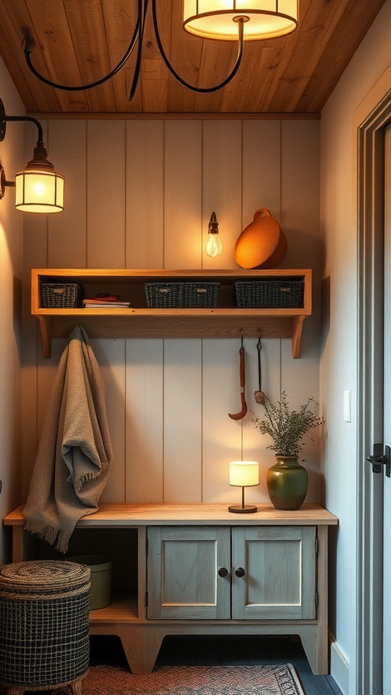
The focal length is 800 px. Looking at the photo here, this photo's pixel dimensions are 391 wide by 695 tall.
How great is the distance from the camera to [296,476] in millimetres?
3549

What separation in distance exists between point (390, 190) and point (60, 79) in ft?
5.04

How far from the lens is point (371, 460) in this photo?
2.87 metres

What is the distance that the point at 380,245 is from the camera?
9.55 ft

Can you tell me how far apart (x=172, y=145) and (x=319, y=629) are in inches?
91.2

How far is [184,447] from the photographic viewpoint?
3807 millimetres

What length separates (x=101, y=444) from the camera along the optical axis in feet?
11.9

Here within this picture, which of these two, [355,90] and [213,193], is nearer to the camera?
[355,90]

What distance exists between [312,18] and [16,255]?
5.40 ft

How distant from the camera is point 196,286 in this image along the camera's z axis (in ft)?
11.7

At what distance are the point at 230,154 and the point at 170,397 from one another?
1.21 meters

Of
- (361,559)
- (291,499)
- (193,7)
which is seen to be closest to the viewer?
(193,7)

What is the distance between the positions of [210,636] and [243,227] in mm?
1969

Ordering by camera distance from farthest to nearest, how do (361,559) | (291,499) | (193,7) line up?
(291,499) > (361,559) > (193,7)

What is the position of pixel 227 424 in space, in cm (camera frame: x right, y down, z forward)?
(15, 37, 382)

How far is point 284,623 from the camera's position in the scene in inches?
134

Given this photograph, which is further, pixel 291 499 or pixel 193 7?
pixel 291 499

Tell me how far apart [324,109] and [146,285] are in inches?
46.4

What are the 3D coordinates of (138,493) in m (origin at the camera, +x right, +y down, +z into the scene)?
(-0.27, 0.69, 3.80)

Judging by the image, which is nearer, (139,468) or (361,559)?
(361,559)

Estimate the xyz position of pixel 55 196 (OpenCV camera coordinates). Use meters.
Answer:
(-0.55, -0.59, 3.16)

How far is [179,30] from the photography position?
2.90 meters

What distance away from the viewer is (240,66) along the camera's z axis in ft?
10.7
